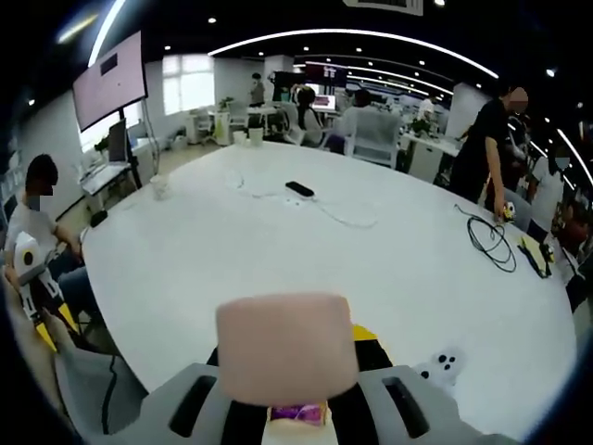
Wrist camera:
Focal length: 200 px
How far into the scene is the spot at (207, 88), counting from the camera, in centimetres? 377.4 centimetres
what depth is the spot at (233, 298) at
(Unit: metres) 0.333 metres
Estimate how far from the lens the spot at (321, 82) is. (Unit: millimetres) 2188 millimetres
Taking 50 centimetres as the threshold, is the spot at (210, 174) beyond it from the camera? yes
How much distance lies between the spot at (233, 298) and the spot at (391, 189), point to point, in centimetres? 69.5 centimetres
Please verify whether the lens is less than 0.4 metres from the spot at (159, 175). no
